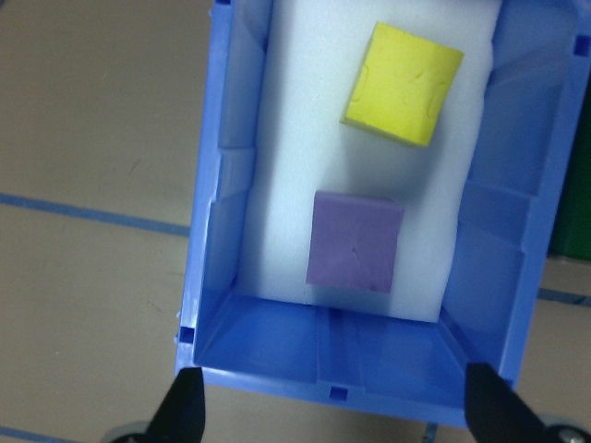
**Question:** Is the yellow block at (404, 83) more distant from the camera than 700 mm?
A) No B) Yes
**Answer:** A) No

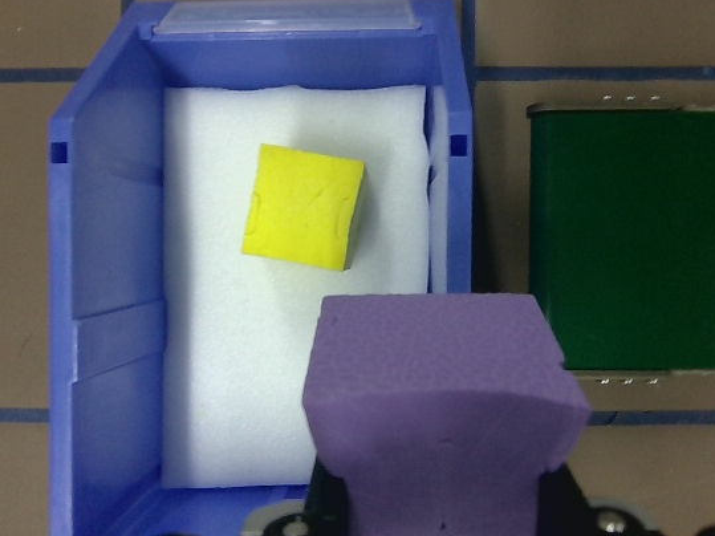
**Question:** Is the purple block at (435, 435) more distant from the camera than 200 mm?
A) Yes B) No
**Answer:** B) No

